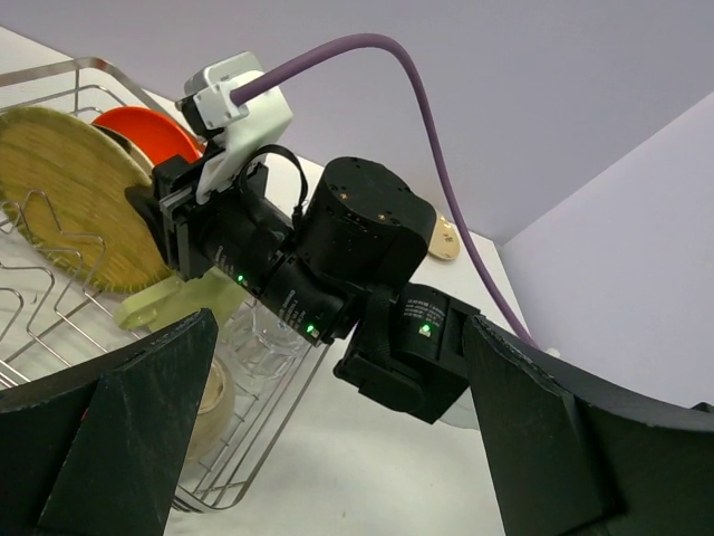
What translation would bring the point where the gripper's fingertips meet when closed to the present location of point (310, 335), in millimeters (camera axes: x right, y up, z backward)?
(-23, -23, -129)

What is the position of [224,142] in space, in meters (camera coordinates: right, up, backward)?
(-0.074, 0.072, -0.246)

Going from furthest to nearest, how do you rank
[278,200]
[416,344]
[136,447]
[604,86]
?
[604,86] → [278,200] → [416,344] → [136,447]

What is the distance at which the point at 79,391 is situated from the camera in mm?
79

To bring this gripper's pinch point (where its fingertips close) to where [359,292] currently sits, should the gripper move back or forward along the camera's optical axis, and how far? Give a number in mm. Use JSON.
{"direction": "forward", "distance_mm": 114}

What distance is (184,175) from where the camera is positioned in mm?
267

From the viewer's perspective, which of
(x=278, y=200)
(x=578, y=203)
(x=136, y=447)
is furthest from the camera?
(x=578, y=203)

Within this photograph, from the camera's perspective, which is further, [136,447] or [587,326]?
[587,326]

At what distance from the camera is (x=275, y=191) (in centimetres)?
71.2

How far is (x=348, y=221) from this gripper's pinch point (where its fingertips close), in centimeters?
8.5

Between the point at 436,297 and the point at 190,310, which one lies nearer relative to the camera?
the point at 436,297

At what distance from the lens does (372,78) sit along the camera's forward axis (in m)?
0.702

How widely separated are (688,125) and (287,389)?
0.899m

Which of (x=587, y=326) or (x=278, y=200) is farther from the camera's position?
(x=587, y=326)

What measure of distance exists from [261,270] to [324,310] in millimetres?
48

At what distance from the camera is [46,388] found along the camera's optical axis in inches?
3.22

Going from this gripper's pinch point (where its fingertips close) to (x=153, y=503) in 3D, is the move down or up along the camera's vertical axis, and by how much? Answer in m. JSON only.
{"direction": "down", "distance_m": 0.039}

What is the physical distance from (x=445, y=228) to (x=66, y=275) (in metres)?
0.727

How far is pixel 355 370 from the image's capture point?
26.8 centimetres

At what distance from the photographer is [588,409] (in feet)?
0.236

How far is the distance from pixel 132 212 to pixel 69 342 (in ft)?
0.477

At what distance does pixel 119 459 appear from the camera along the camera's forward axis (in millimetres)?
91

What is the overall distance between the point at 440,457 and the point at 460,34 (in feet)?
2.051

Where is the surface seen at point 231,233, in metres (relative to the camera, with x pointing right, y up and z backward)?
(-0.080, 0.024, -0.282)

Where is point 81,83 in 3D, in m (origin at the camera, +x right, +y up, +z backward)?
(-0.379, 0.260, -0.598)

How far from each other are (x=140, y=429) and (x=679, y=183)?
1.010 meters

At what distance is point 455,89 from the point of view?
738 millimetres
